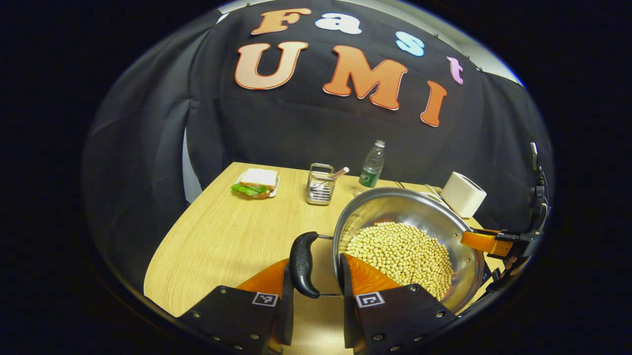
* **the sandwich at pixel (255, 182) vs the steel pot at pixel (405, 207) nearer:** steel pot
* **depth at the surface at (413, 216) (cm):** 25.1
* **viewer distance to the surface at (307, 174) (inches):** 25.4
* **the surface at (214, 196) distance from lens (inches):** 15.1
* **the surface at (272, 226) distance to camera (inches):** 13.7
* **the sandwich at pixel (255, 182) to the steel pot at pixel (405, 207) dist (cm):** 37.5
